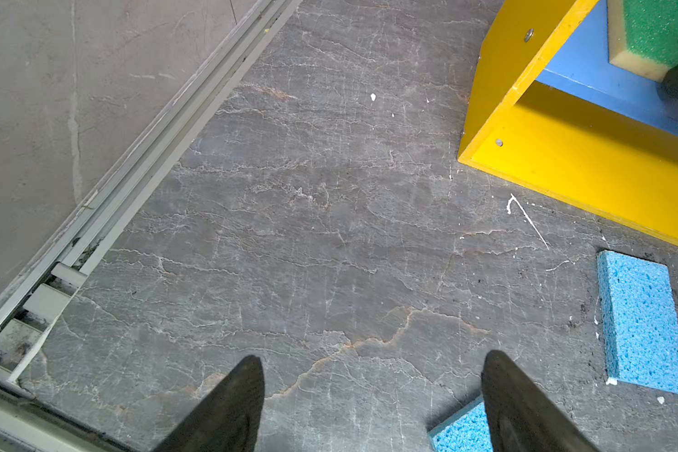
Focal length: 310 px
Say whether the arm needs to shift left or right to align with the light blue sponge at (641,327).
right
Say whether the arm needs to shift left or right to align with the blue board at (580,72).
right
Say whether the arm needs to shift left or right to align with the green sponge at (654,15).
right
What's the image-vertical offset of the blue board at (580,72) from the gripper's line in the wrist camera? Measure in cm. Digits only. Use signs: + is down.
-6.3
Which way, up or down in its own camera frame, should the end effector shift to point directly at the green sponge at (654,15)?
up
